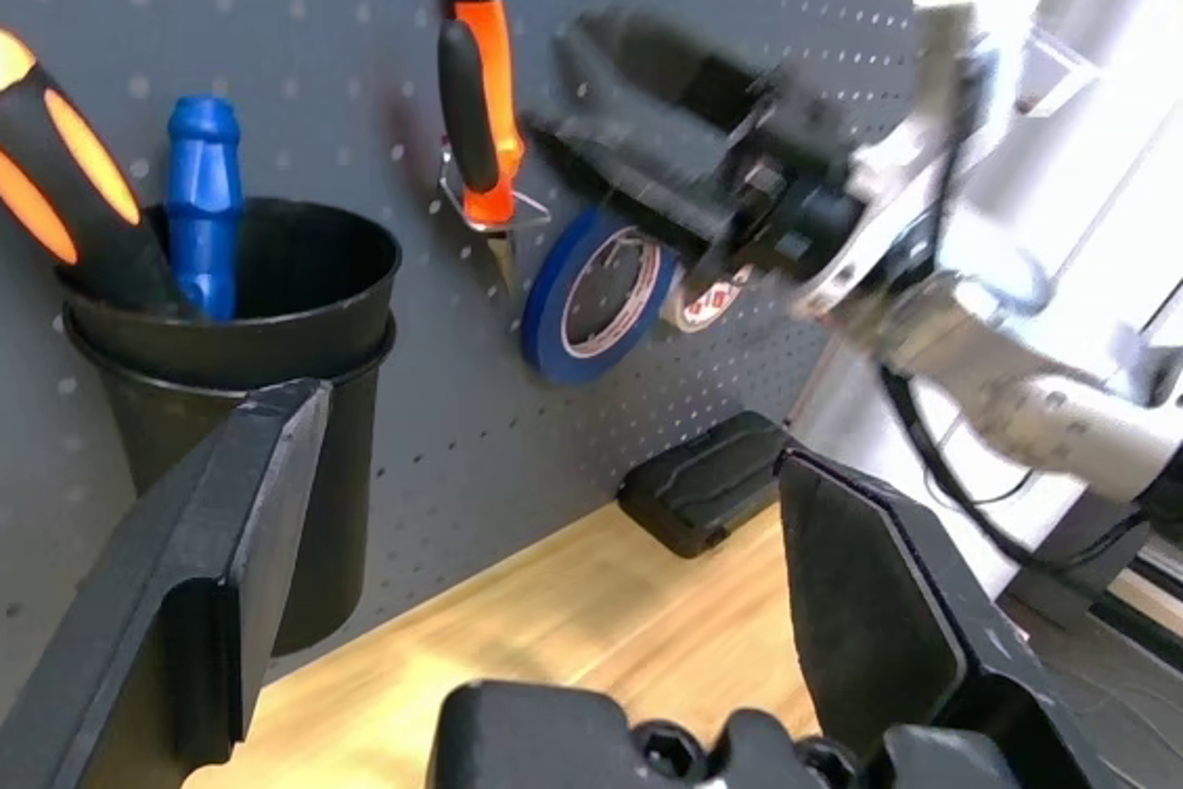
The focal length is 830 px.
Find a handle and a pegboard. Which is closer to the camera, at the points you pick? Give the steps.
Handle: pixel (13, 122), depth: about 16.6 cm
Pegboard: pixel (287, 7), depth: about 25.5 cm
Comparison: 16.6 < 25.5
Closer to the camera: handle
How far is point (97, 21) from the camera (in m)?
0.219
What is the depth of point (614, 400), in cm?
55.9
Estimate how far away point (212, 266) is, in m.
0.226
